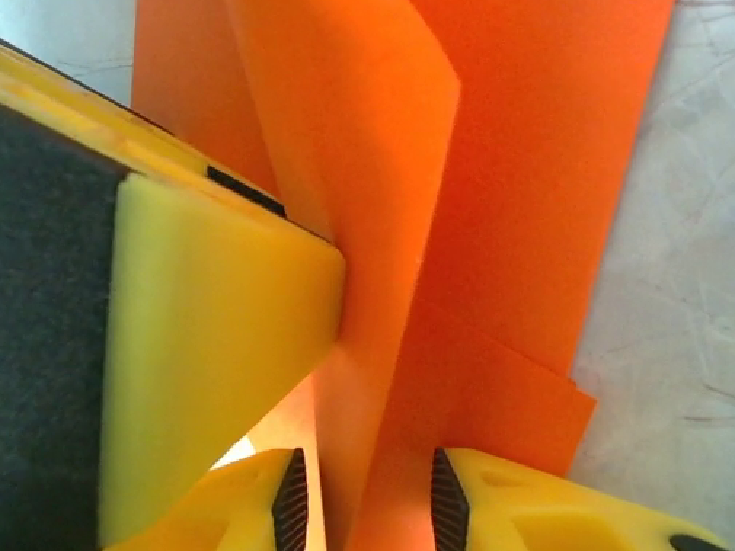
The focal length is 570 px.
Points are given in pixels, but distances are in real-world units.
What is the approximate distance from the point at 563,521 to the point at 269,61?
0.243ft

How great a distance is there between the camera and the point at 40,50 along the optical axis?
0.13 metres

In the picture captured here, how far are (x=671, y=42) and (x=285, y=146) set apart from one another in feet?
0.17

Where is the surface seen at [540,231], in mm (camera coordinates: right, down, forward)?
(23, -6, 77)

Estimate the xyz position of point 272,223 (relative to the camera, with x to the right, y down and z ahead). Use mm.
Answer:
(-11, -6, 65)

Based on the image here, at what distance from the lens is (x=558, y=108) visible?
0.240ft

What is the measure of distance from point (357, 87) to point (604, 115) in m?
0.03

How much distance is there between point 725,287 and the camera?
69 mm

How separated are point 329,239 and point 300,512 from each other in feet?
0.14

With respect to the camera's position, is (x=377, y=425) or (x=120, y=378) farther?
(x=377, y=425)

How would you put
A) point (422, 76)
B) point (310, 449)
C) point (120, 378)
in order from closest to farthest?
point (120, 378), point (422, 76), point (310, 449)

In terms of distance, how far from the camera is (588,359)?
3.11 inches

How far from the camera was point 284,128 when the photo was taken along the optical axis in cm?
8.6

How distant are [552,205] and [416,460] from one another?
4.5cm

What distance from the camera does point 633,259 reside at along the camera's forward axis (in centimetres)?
7.3

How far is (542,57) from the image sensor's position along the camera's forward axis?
0.07 m

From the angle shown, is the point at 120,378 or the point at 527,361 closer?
the point at 120,378

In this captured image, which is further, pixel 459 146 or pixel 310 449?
pixel 310 449

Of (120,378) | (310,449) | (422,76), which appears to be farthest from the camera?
(310,449)

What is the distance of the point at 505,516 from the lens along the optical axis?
0.07 meters

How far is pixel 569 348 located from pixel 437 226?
0.083 ft

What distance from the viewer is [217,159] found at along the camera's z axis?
0.11m

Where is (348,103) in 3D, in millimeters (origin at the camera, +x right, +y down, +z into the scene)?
(-3, -23, 76)
